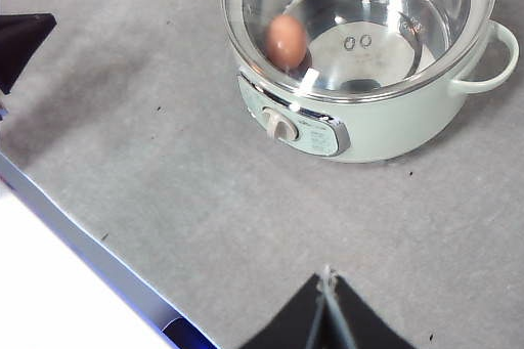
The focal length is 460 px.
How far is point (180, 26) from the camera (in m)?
0.576
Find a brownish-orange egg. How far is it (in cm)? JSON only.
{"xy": [287, 42], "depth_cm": 46.6}
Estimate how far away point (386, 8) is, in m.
0.497
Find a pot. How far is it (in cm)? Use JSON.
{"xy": [404, 120], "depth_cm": 40.3}
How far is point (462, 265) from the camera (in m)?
0.448
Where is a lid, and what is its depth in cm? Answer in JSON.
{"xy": [425, 12], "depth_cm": 47.7}
